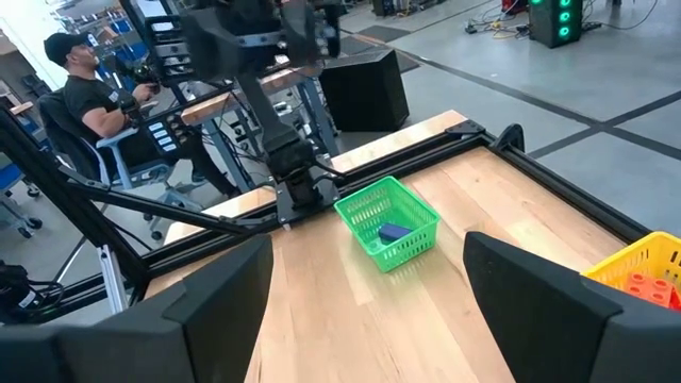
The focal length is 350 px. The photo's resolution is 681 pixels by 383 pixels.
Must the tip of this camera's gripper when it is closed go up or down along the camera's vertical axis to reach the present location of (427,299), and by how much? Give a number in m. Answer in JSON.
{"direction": "down", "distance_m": 0.123}

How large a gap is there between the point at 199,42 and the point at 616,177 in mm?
1899

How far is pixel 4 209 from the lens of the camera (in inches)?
120.59

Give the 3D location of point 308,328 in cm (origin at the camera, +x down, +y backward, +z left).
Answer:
(18.8, -46.0, 4.2)

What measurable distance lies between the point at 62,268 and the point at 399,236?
9.501ft

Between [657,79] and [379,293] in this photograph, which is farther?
[657,79]

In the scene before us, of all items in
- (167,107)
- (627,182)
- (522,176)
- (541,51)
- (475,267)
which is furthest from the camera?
(541,51)

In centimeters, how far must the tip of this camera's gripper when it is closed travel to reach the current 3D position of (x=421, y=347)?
33.5

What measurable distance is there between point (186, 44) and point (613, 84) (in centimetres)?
274.8

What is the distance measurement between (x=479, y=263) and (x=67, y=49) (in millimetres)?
2347

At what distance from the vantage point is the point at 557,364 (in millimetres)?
68

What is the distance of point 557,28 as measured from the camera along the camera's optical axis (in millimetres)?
2873

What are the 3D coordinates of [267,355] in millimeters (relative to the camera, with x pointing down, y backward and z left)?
(218, -445, 93)

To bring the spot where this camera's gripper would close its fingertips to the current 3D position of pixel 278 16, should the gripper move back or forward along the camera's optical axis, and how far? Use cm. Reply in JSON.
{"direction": "forward", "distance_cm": 23.0}

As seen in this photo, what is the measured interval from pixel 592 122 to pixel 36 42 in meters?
5.43

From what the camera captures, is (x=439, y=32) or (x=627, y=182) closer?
(x=627, y=182)

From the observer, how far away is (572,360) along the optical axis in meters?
0.06

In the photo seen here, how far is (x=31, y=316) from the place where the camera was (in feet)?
2.13

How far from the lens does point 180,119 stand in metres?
1.78

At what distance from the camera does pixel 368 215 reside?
590mm

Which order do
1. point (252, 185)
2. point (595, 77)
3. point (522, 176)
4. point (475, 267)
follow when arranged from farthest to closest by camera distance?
point (595, 77)
point (252, 185)
point (522, 176)
point (475, 267)

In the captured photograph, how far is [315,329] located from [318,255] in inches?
5.33

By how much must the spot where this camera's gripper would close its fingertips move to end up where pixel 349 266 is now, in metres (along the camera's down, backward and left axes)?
(0.101, -0.418, -0.006)

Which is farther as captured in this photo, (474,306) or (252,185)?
(252,185)

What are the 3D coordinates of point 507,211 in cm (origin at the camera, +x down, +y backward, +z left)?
(3.4, -51.5, -25.3)

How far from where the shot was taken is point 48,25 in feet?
12.82

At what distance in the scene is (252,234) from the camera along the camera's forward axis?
0.66 m
